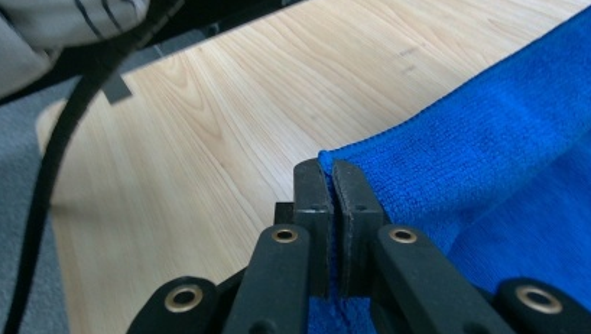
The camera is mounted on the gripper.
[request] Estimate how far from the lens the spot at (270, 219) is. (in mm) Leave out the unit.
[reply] 199
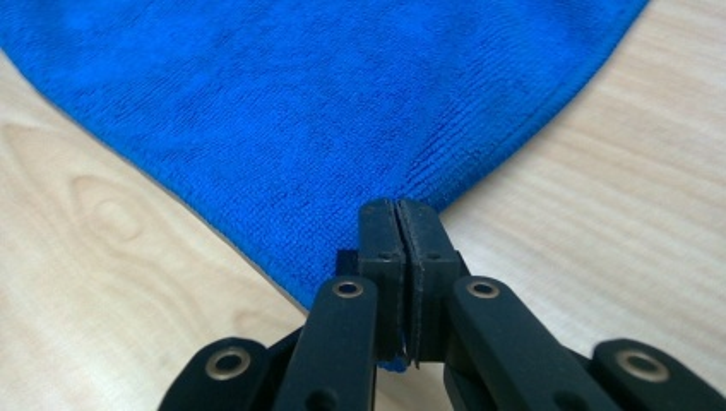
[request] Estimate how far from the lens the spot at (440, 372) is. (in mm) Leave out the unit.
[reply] 109
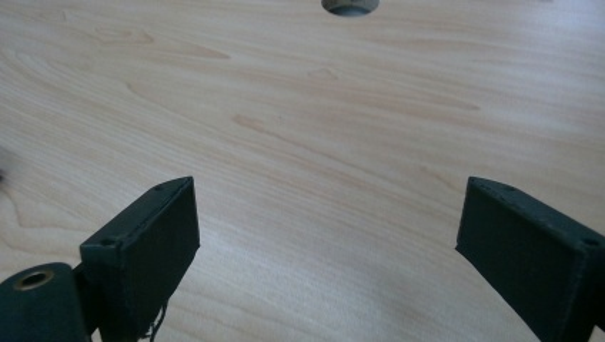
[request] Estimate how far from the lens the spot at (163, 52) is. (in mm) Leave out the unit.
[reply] 242
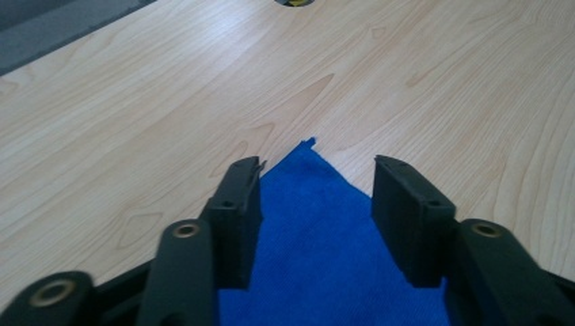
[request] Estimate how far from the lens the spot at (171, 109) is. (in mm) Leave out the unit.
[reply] 226
